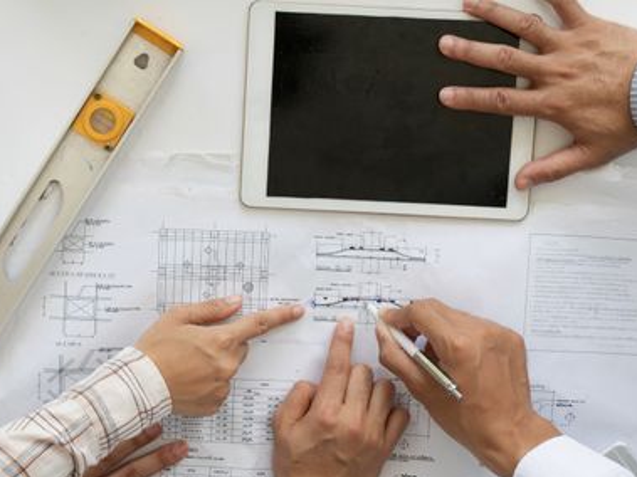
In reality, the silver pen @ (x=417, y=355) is 0.9 cm wide.
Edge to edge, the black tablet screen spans 20.1 cm.
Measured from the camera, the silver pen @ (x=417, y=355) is 95.2 cm away.
